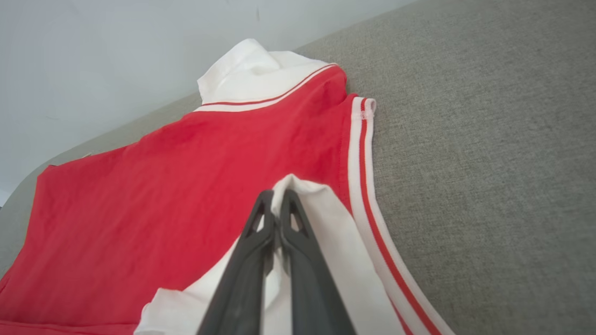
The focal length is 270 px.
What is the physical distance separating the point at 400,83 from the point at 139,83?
18.96 inches

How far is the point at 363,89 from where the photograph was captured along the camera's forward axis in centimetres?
19.1

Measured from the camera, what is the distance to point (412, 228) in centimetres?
13.0

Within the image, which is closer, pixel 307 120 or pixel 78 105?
pixel 307 120

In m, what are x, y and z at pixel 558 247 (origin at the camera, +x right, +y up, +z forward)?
(0.108, -0.033, 0.109)

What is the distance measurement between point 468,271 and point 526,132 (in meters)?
0.08

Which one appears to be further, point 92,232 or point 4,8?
point 4,8

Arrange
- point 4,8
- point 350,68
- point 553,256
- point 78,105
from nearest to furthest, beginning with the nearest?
point 553,256 < point 350,68 < point 4,8 < point 78,105

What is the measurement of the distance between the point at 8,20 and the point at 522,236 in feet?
2.20

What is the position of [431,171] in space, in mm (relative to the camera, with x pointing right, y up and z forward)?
(70, -2, 142)

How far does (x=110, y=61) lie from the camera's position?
440 mm

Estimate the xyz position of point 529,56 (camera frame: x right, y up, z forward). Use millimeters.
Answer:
(142, 68, 163)

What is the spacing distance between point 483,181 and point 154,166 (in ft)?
0.70

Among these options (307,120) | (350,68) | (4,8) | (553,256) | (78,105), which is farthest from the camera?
(78,105)

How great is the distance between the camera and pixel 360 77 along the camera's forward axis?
0.20m

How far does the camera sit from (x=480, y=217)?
0.12 meters

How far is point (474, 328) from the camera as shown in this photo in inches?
4.08

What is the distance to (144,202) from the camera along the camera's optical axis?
0.18m

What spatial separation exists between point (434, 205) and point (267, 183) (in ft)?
0.29

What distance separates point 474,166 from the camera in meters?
0.14

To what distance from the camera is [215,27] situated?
15.42 inches

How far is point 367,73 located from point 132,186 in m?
0.20

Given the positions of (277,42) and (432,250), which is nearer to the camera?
(432,250)
